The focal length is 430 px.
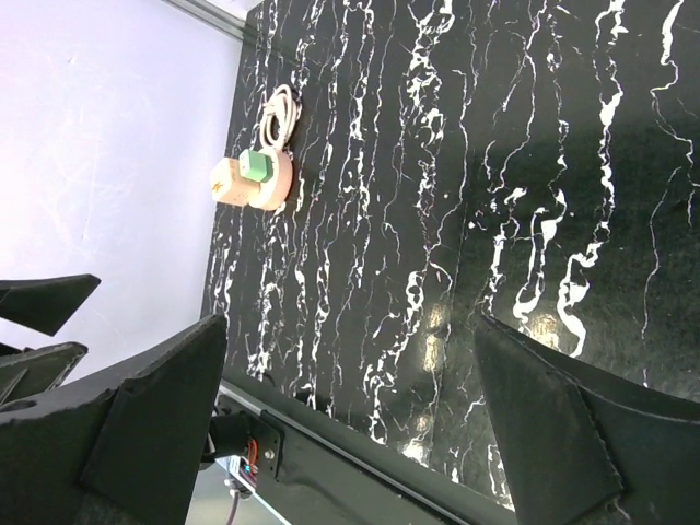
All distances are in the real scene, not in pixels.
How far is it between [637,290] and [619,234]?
0.152 feet

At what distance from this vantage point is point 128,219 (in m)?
0.821

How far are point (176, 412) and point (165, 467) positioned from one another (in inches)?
0.49

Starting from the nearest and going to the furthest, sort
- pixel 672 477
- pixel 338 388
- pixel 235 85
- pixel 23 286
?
pixel 672 477
pixel 23 286
pixel 338 388
pixel 235 85

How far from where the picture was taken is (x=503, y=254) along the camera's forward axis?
0.413m

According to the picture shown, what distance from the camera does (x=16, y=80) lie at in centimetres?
68.9

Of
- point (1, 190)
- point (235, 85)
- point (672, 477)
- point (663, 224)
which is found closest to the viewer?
point (672, 477)

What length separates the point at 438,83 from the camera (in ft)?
1.627

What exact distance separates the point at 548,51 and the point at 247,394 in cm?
63.6

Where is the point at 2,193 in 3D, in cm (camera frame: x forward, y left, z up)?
(69.0, 57.3, 12.1)

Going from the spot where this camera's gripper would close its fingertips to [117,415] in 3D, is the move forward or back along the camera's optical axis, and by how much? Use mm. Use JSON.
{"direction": "back", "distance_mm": 68}

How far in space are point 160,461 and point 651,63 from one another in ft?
1.400

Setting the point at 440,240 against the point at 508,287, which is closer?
the point at 508,287

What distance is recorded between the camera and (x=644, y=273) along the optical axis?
0.326 meters

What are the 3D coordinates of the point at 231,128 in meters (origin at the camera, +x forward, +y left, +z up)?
(0.869, 0.250, 0.282)

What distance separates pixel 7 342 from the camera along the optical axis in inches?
27.49

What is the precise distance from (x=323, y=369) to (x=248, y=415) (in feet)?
0.616

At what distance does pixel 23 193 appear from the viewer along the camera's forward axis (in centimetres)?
70.9

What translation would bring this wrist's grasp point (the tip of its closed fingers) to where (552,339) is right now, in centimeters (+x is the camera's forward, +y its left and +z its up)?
(22.0, -17.4, -4.3)

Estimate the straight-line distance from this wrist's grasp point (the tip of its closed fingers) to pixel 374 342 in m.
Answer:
0.378

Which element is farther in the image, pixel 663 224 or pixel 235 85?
pixel 235 85

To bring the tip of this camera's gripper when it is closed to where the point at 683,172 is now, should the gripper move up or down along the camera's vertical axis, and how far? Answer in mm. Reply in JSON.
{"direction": "up", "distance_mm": 90}

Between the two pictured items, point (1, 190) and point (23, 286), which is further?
point (1, 190)

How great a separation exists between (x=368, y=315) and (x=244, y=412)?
300mm

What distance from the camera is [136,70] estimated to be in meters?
0.803

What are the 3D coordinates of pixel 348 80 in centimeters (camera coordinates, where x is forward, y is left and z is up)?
(61.5, 0.9, 26.9)

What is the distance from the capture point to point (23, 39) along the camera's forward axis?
2.263 ft
